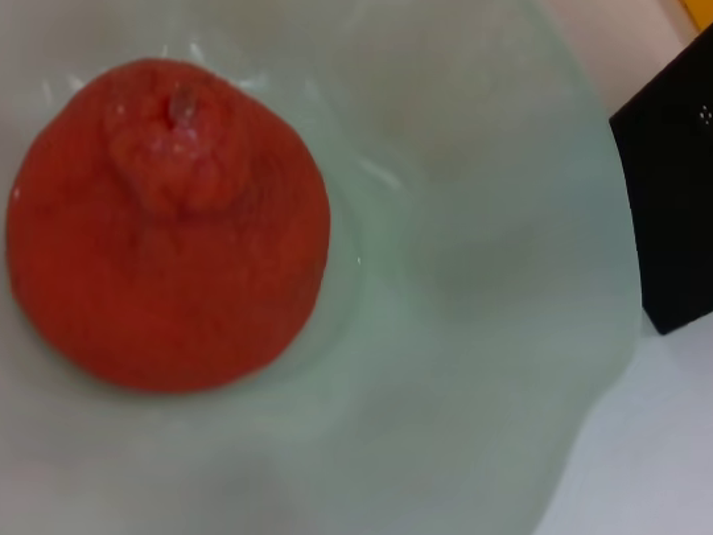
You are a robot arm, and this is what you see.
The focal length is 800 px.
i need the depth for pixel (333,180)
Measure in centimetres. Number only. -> 26.8
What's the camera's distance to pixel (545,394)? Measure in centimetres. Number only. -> 22.7
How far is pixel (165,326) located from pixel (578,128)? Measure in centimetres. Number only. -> 14.0
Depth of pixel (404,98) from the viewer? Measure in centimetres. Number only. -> 27.5
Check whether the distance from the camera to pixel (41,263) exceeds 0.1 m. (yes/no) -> yes
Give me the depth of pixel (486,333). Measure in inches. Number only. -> 9.7
